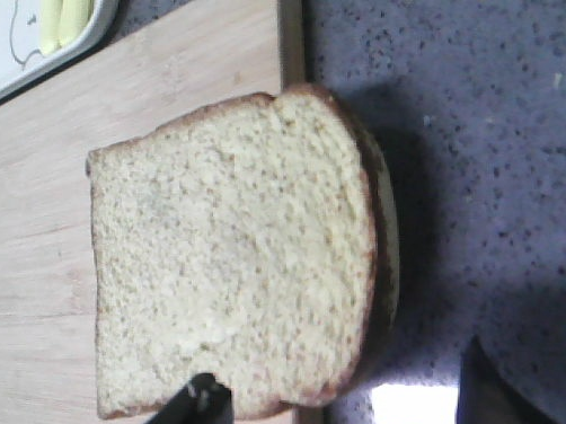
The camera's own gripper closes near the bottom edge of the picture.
1. how far the wooden cutting board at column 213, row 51 from gripper fingers
Reply in plain English.
Distance from the fingertips to the wooden cutting board: 17.7 centimetres.
2. how far to strafe and how far to raise or lower to aim at the white tray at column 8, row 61
Reply in plain English.
Aiming the tool tip at the white tray without moving forward requires 21.5 centimetres left and 6.2 centimetres up.
3. What's the forward offset of the bread from the fingertips along the tool axis? Reply in plain English.
The remaining forward travel before the fingers are even with the bread is 9.0 centimetres.
4. what's the side-to-side gap from the fingers to the bread
Reply in plain English.
The off-center distance of the bread from the gripper centerline is 3.3 centimetres left.
5. tcp to the white tray along the approach axis, how far
Reply in plain English.
Measured along the approach axis, the fingertips are short of the white tray by 28.9 centimetres.
